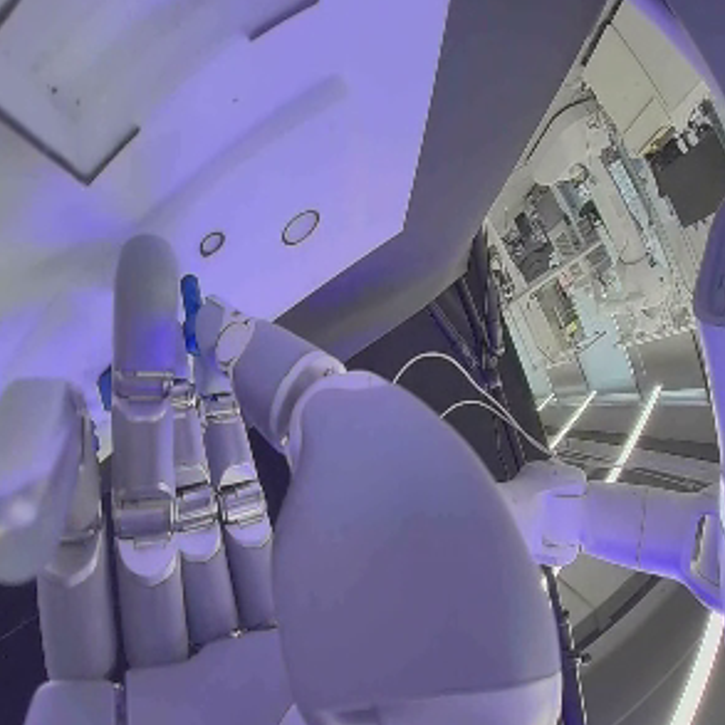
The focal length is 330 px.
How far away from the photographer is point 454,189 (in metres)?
0.278

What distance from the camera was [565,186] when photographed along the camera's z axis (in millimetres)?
3033

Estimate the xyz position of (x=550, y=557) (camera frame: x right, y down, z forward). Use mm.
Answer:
(267, 199, 392)

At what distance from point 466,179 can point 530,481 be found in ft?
1.019

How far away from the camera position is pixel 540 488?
0.398m

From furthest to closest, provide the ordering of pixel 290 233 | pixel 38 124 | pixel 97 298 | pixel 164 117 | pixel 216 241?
pixel 290 233 → pixel 216 241 → pixel 97 298 → pixel 164 117 → pixel 38 124

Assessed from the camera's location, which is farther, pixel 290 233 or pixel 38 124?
pixel 290 233

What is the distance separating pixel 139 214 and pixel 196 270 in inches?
1.85

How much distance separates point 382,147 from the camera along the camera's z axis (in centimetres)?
16.6

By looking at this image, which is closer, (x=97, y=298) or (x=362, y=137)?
(x=97, y=298)

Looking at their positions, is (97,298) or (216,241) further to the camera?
(216,241)

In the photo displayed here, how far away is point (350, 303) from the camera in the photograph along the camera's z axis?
381 mm

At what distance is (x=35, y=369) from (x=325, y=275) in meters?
0.204

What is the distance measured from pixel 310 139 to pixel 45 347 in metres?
0.136

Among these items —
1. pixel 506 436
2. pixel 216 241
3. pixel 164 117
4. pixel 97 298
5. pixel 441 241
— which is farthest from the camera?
pixel 506 436

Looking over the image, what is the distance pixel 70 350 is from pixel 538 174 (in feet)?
10.081

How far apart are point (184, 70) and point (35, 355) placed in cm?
11.7

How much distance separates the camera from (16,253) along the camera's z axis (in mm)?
67

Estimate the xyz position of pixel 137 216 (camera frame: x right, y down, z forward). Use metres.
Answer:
(-0.077, -0.045, 0.099)

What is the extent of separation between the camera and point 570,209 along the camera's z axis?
9.979 ft

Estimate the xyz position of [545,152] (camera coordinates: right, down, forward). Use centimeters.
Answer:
(140.7, -128.8, 223.1)

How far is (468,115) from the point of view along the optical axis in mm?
189

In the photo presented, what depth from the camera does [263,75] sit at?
90mm
